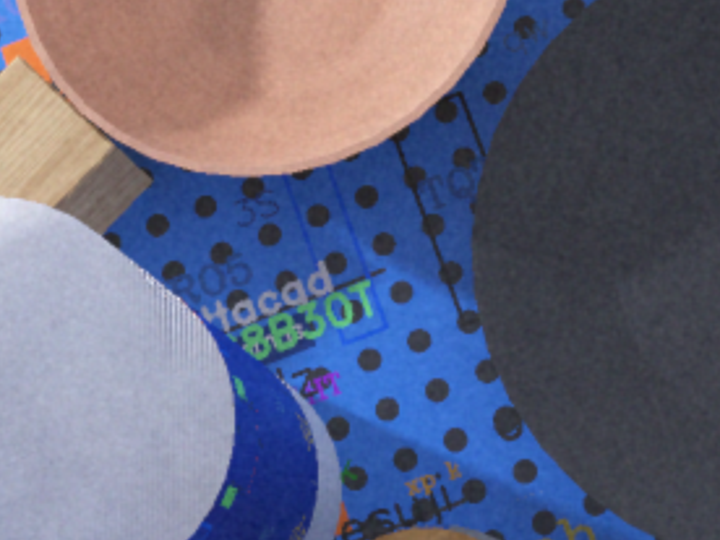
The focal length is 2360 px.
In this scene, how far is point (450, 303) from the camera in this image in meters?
0.777

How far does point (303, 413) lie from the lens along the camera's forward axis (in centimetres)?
73.7

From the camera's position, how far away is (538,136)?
76.5 cm

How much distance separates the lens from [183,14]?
2.657ft

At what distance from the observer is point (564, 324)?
757mm
